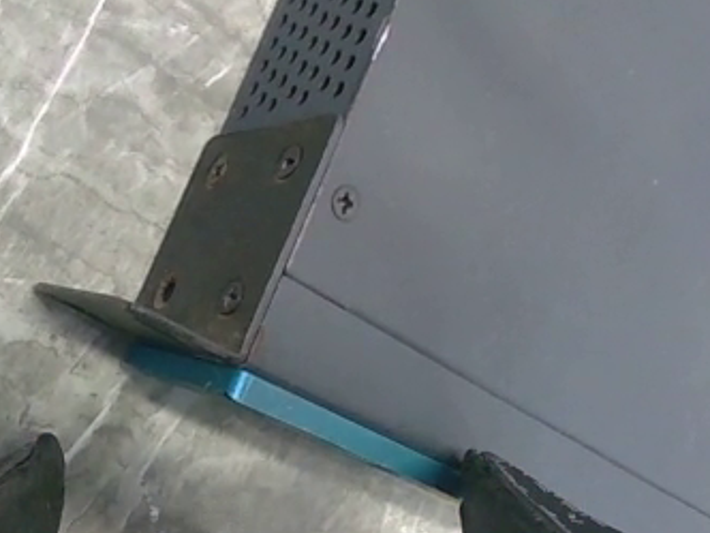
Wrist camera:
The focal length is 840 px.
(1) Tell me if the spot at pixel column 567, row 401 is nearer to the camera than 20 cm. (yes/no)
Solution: Yes.
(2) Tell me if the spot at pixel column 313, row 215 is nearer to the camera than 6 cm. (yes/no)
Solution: No.
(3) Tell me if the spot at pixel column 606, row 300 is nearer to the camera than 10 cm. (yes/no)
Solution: No.
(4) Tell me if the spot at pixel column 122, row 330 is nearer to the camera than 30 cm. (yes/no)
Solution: Yes.
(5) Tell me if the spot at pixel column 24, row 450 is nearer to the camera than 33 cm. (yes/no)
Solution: Yes.
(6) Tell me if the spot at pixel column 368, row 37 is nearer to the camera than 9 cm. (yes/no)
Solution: No.
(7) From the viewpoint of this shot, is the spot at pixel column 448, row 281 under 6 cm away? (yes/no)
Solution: No.
